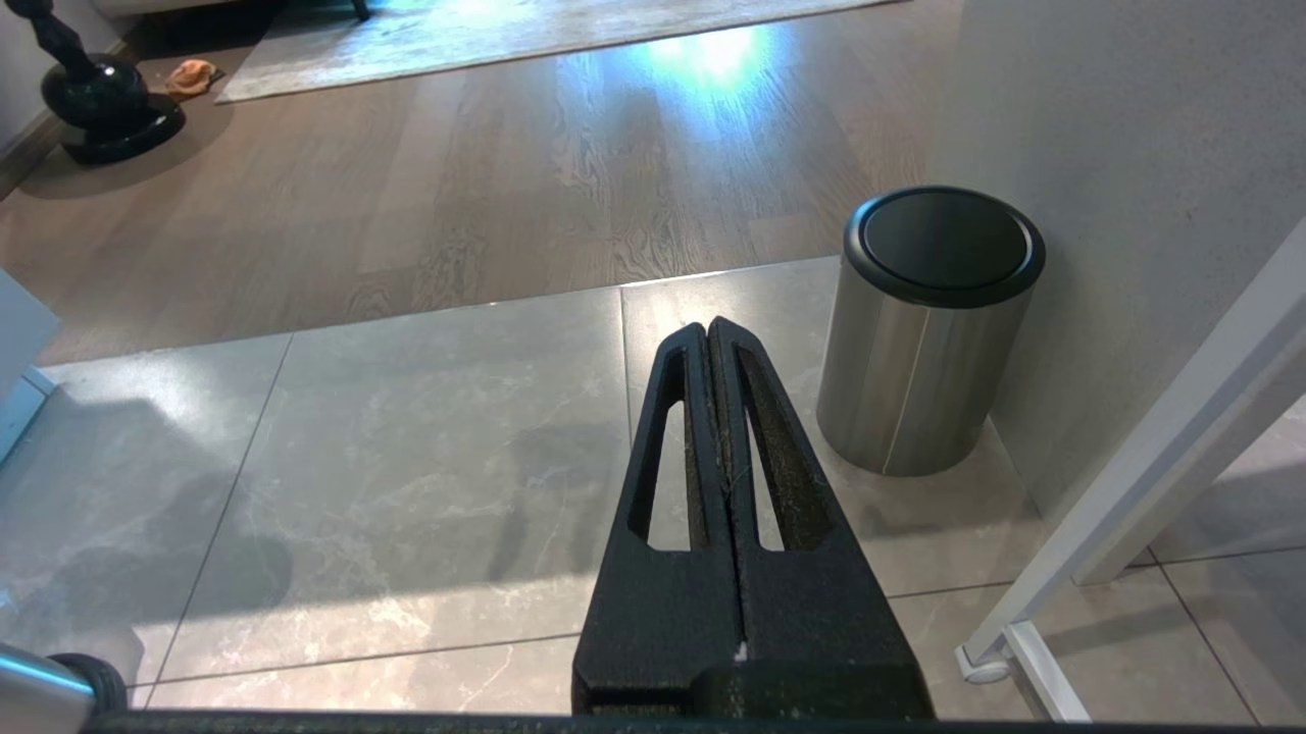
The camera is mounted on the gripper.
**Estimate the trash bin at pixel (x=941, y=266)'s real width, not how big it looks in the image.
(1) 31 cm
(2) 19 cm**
(2) 19 cm

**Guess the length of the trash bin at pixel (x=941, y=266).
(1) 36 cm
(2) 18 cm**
(1) 36 cm

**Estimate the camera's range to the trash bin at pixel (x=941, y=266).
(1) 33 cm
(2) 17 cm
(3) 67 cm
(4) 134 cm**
(3) 67 cm

